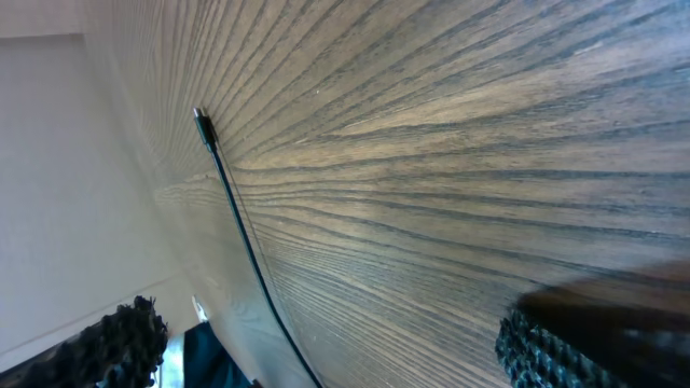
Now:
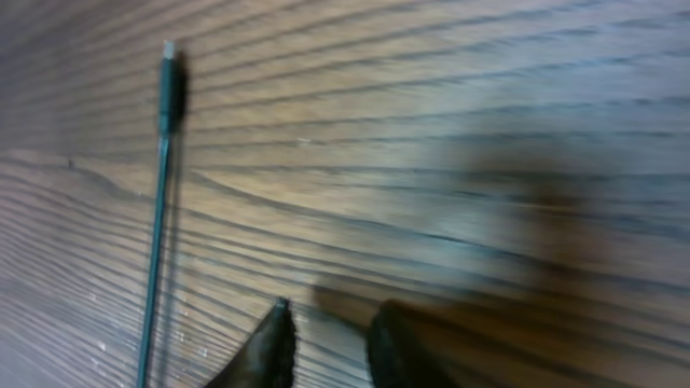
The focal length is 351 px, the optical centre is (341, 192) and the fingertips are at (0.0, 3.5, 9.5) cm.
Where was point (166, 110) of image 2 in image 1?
[205, 142]
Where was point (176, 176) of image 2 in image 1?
[228, 169]
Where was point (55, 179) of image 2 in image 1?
[207, 185]
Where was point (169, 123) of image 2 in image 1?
[210, 146]
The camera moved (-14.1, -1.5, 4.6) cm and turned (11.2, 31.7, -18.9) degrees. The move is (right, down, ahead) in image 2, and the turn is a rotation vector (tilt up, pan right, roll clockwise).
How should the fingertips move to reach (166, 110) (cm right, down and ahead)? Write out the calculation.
In image 1: (205, 142)
Lens distortion: small
Without the rotation = (205, 142) rotated by (-11.2, -31.7, 18.9) degrees = (-77, 101)
Shift in x = -77 - 166 = -243 px
Pixels from centre = -77 - 341 = -418 px
Depth = (focal length * move right - pixels from centre * move ahead) / shift = (351 * (-14.1) - (-418) * 4.6) / (-243) = (-4949.1 - (-1922.8)) / (-243) = -3026.3 / (-243) = 12.5 cm
Right of the camera = (x - centre x) * depth / focal length = (166 - 341) * 12.5 / 351 = -6.2 cm
Down from the camera = (y - centre y) * depth / focal length = (110 - 192) * 12.5 / 351 = -2.9 cm
From the fingertips = (right, down, depth) - fingertips = (-6.2, -2.9, 12.5) - (0.0, 3.5, 9.5) = (-6.2, -6.4, 3.0) cm
Between the fingers? no
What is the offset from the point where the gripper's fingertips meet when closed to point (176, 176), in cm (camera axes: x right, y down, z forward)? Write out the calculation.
In image 1: (228, 169)
Lens distortion: small
Without the rotation = (228, 169) rotated by (-11.2, -31.7, 18.9) degrees = (-54, 150)
Shift in x = -54 - 176 = -230 px
Pixels from centre = -54 - 341 = -395 px
Depth = (focal length * move right - pixels from centre * move ahead) / shift = (351 * (-14.1) - (-395) * 4.6) / (-230) = (-4949.1 - (-1817)) / (-230) = -3132.1 / (-230) = 13.6 cm
Right of the camera = (x - centre x) * depth / focal length = (176 - 341) * 13.6 / 351 = -6.4 cm
Down from the camera = (y - centre y) * depth / focal length = (176 - 192) * 13.6 / 351 = -0.6 cm
From the fingertips = (right, down, depth) - fingertips = (-6.4, -0.6, 13.6) - (0.0, 3.5, 9.5) = (-6.4, -4.1, 4.1) cm
Between the fingers? no
